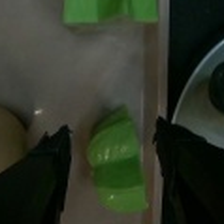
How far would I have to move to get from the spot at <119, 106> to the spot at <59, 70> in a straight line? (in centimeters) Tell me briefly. Straight-line distance, the spot at <119, 106> to the spot at <59, 70>: 4 cm.
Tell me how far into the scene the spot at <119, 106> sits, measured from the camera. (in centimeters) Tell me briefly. The spot at <119, 106> sits 19 cm from the camera.
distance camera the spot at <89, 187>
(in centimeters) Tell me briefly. The spot at <89, 187> has a depth from the camera of 21 cm.
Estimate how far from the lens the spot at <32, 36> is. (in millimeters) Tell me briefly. Seen from the camera, the spot at <32, 36> lies at a depth of 168 mm.
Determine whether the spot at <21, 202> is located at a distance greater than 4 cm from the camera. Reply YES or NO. YES
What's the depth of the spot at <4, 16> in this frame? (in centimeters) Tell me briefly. Along the camera's viewing axis, the spot at <4, 16> is 16 cm out.
